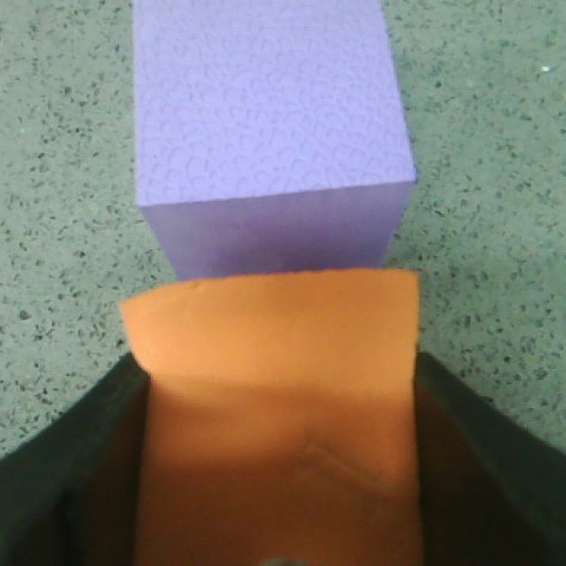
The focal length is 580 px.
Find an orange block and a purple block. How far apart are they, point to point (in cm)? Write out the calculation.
Orange block: pixel (282, 453), depth ≈ 10.0 cm
Purple block: pixel (277, 168), depth ≈ 12.5 cm
Difference in the image plane ≈ 5.3 cm
Depth difference = 12.5 - 10.0 = 2.5 cm
Total distance = √(difference in the image plane² + depth difference²) = √(5.3² + 2.5²) = 5.9 cm
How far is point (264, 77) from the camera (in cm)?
13.4
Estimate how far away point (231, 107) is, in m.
0.132
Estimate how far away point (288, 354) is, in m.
0.103
